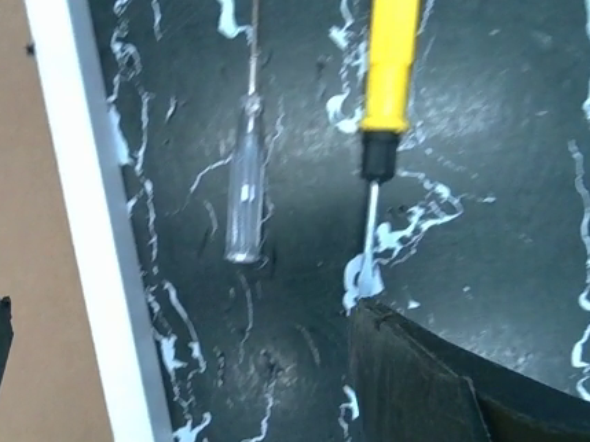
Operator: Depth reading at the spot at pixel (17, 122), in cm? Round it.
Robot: About 24 centimeters.
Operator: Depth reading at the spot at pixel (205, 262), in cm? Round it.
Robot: About 26 centimeters.
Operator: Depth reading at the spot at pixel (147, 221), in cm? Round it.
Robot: About 26 centimeters.
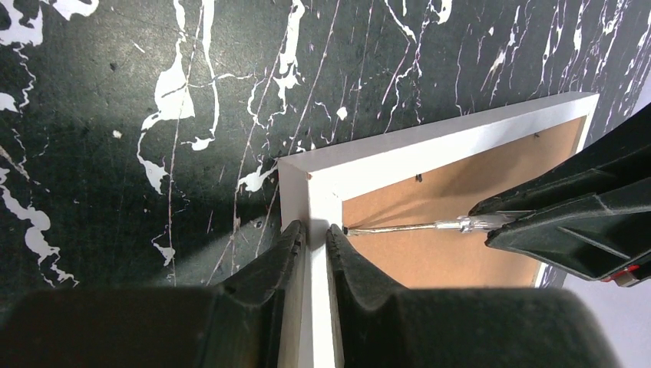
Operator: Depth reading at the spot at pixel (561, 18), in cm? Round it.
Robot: About 28 centimeters.
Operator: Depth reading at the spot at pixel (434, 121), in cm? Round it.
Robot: About 21 centimeters.
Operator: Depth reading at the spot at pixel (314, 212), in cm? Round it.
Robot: About 14 centimeters.
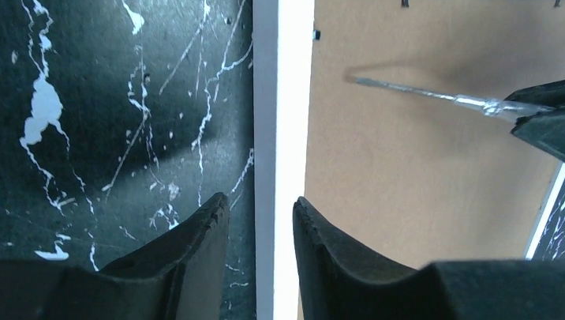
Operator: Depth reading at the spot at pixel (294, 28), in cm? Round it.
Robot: About 15 centimeters.
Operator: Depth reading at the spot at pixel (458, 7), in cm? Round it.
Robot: About 20 centimeters.
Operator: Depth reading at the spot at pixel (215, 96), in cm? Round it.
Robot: About 17 centimeters.
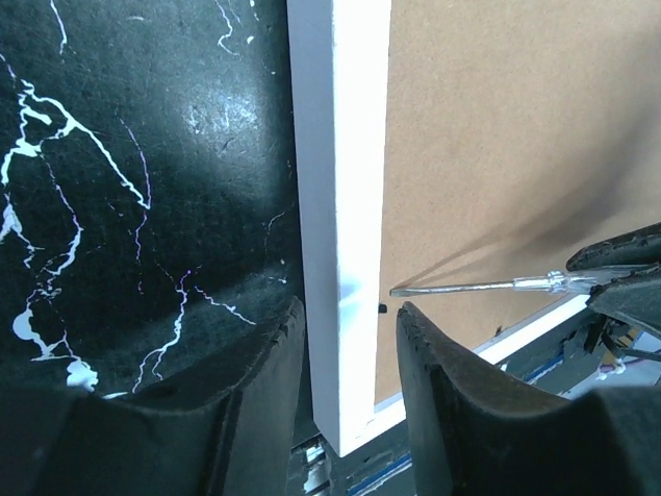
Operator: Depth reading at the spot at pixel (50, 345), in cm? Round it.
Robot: About 14 centimeters.
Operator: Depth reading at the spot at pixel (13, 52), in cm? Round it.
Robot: About 10 centimeters.
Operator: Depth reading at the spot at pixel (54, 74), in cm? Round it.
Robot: About 11 centimeters.
